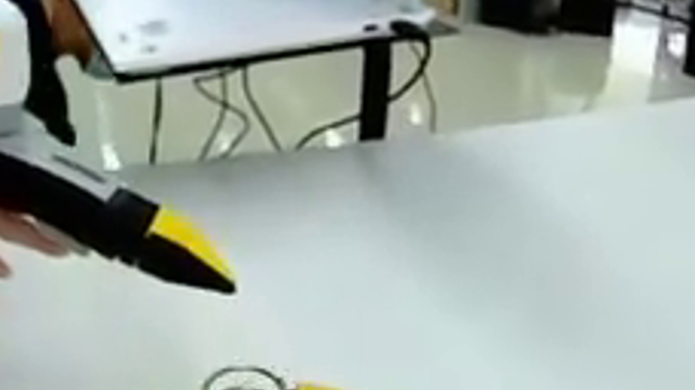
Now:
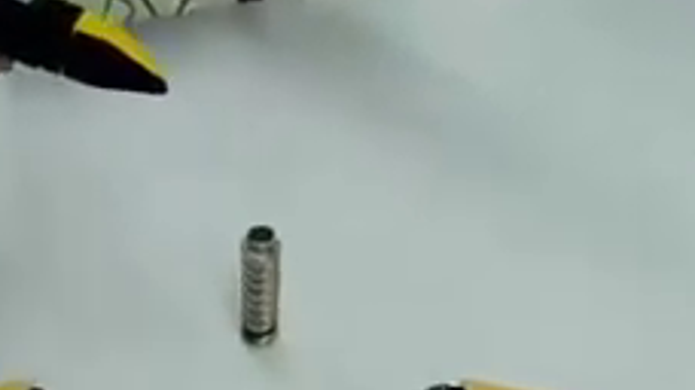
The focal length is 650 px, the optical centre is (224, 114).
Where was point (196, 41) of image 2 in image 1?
[309, 185]
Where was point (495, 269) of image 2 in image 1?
out of view
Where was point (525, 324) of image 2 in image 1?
out of view
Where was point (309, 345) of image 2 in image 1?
out of view
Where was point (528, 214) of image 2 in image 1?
out of view
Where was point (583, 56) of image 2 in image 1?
out of view
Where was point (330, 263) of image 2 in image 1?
out of view
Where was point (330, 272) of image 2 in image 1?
out of view
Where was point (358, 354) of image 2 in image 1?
out of view
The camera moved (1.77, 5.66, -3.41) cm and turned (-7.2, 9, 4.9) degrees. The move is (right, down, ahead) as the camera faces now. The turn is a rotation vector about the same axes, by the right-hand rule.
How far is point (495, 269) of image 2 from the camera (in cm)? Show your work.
Same point in image 1: out of view, so can't triangulate
Estimated depth ≈ 30.2 cm
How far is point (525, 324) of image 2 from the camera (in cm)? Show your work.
Same point in image 1: out of view, so can't triangulate
Estimated depth ≈ 26.6 cm
